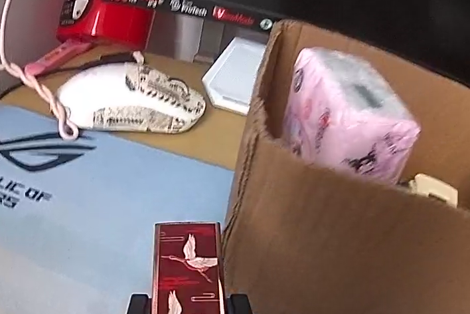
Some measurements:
* **the white mouse located at (127, 97) length:** 116 millimetres
* **the pink tissue pack located at (344, 118) z distance from camera:** 147 millimetres
* **distance from camera to the cardboard box located at (336, 257):** 151 millimetres
